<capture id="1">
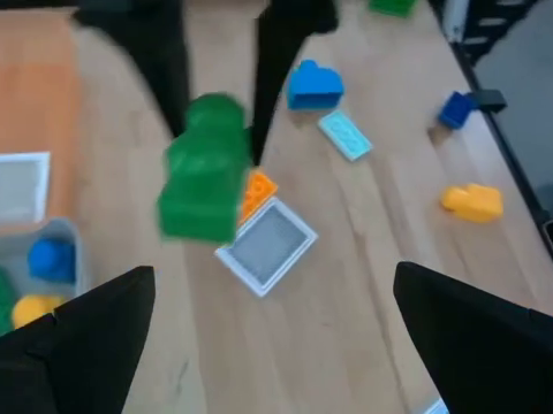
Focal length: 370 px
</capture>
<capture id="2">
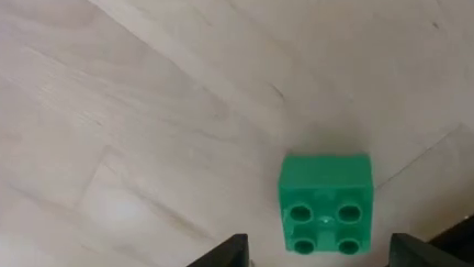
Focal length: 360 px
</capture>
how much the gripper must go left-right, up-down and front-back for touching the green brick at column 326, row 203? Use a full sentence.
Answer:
To bring the fingertips to the green brick at column 326, row 203, the gripper must move 0.1 inches to the right, 0.3 inches up and 0.5 inches forward.
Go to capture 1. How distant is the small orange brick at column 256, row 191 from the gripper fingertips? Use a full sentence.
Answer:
The separation between the fingertips and the small orange brick at column 256, row 191 measures 11.7 inches.
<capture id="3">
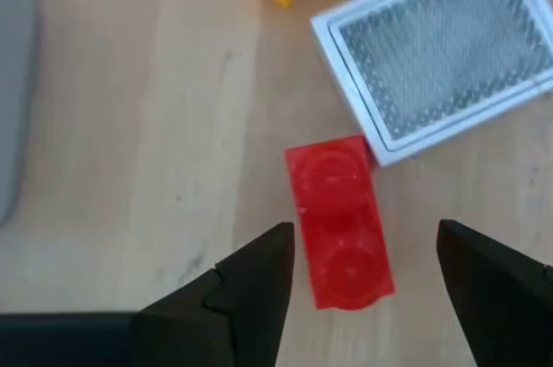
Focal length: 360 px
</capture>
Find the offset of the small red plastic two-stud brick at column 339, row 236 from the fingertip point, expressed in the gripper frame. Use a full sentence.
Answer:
The arm brings its fingertips to the small red plastic two-stud brick at column 339, row 236 by translating the gripper 0.3 inches to the left, 0.4 inches down and 0.5 inches forward.
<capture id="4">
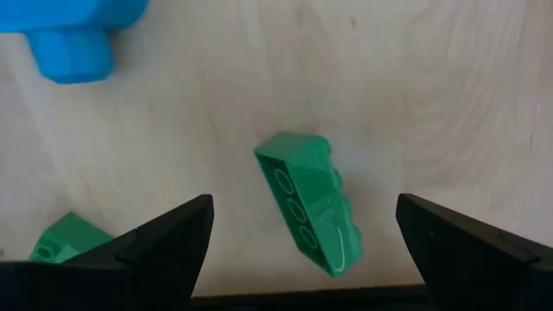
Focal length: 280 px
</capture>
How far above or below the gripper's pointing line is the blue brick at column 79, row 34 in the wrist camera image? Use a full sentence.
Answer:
To bring the jaws onto the blue brick at column 79, row 34 vertically in the wrist view, the gripper should travel 2.5 inches up.
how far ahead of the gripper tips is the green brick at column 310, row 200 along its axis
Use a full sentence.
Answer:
The green brick at column 310, row 200 lies ahead of the gripper tips, along the gripper axis, by 0.3 inches.
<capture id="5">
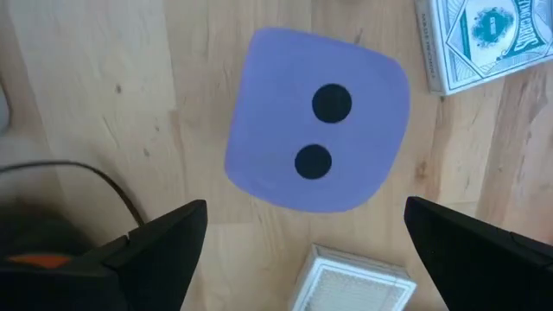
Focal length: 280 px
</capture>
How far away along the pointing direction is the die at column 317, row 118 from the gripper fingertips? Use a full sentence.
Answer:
To be level with the die at column 317, row 118, the gripper must still advance 0.9 inches.
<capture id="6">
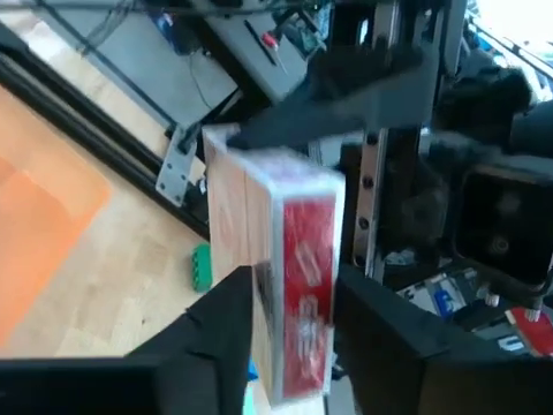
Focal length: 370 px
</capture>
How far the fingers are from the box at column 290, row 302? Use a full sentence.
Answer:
From the fingertips, the distance to the box at column 290, row 302 comes to 0.6 inches.
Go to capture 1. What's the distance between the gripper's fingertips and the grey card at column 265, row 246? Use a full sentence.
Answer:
The separation between the fingertips and the grey card at column 265, row 246 measures 10.9 inches.
